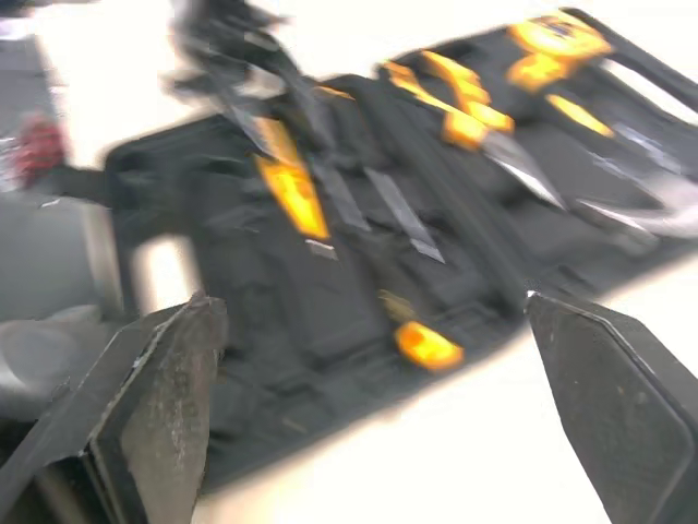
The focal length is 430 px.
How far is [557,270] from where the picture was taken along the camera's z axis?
0.219 meters

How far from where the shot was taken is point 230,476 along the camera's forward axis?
0.563 ft

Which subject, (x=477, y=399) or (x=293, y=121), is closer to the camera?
(x=477, y=399)

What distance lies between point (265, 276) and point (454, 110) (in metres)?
0.158

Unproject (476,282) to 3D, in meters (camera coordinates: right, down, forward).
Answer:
(0.066, 0.010, 0.220)

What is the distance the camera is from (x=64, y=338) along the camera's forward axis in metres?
0.390

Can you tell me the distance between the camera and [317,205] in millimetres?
256

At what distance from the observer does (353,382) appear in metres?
0.201

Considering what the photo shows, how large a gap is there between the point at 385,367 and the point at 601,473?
135 millimetres

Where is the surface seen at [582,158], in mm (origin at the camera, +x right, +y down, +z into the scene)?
(139, -61, 252)

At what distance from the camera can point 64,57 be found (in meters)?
0.410

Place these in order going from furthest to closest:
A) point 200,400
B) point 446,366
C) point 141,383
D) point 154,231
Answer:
point 154,231, point 446,366, point 200,400, point 141,383

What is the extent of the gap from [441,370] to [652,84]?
0.832ft

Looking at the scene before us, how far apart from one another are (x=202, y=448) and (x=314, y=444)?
0.349ft

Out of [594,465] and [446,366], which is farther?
[446,366]

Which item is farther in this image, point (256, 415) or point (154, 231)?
point (154, 231)

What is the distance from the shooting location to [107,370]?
2.47 inches

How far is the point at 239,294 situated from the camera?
0.235 metres

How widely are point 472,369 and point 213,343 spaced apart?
0.491 ft

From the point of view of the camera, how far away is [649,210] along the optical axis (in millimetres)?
227

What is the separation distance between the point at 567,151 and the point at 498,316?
0.388 feet

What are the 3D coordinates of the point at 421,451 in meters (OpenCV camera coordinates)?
(0.033, 0.083, 0.191)

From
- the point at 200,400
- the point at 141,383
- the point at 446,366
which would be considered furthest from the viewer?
the point at 446,366
